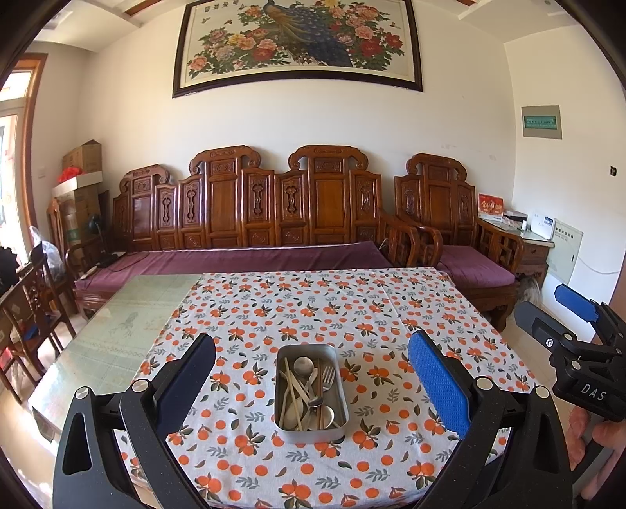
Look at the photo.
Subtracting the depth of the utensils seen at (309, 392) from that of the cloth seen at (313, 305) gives 31 cm.
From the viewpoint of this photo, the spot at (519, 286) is 108 cm away.
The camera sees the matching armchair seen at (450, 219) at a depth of 154 cm.
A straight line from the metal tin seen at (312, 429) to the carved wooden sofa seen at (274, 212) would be 135 cm long.
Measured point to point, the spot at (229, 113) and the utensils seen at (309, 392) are 167 cm apart.
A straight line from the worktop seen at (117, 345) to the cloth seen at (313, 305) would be 62 cm long.
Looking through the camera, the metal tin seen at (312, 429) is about 34 cm away.
